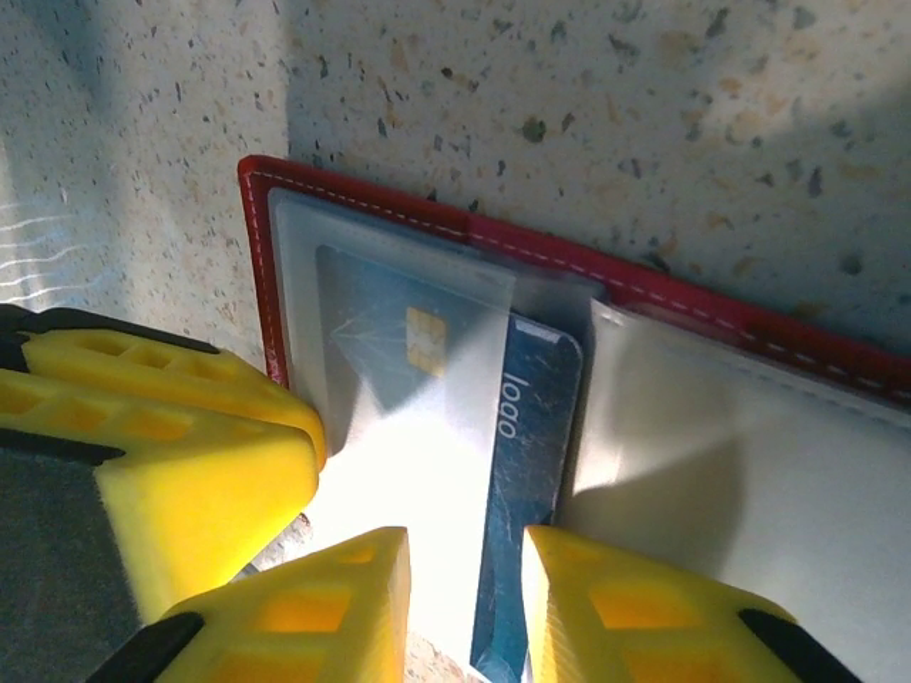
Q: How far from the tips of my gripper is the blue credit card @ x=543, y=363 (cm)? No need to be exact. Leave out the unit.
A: 4
